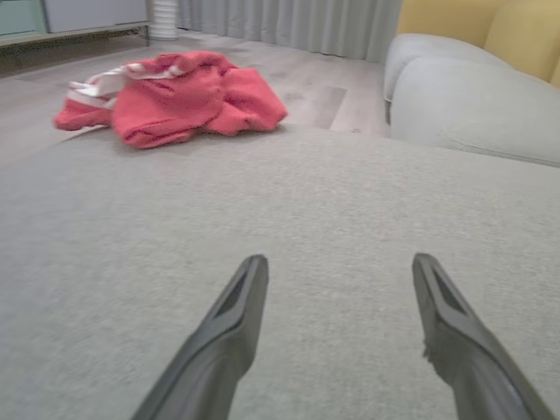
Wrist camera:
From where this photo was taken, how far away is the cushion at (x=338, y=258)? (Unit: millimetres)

Somewhere near 229 millimetres.

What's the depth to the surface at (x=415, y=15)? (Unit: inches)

The camera is 100.7 inches from the surface at (x=415, y=15).

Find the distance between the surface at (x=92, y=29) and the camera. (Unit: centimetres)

Maybe 233.8 centimetres.

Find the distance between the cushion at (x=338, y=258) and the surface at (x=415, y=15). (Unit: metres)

I'd say 2.865 metres.

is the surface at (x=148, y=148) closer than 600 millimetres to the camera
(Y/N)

Y

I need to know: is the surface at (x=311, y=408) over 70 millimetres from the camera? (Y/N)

Y

